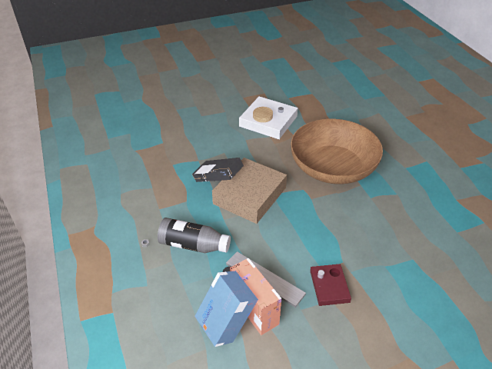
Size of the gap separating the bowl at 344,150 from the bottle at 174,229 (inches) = 8.6 inches
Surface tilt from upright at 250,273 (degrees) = 90 deg
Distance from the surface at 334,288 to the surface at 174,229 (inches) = 11.4 inches
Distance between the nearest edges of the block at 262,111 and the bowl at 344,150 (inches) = 2.0 inches
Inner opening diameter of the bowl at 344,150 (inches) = 7.2 inches
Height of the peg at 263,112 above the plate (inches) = 0.5 inches
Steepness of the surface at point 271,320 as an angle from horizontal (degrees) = 90 deg
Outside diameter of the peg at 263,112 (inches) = 1.8 inches
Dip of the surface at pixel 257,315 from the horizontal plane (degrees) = 90 deg
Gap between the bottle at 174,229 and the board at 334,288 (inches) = 5.8 inches
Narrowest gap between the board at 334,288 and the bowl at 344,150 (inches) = 7.2 inches
